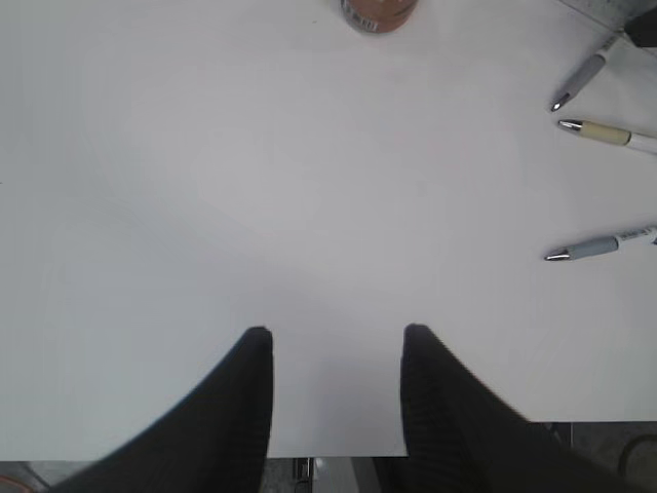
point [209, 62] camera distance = 0.376 m.
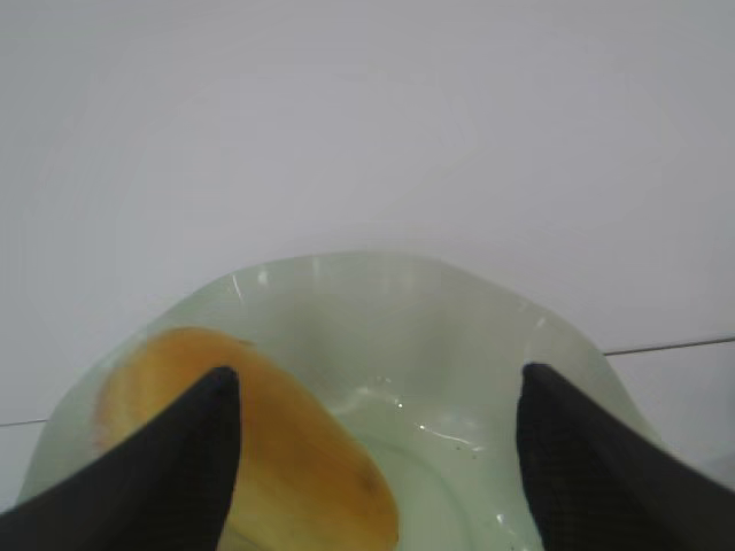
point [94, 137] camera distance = 0.370 m.
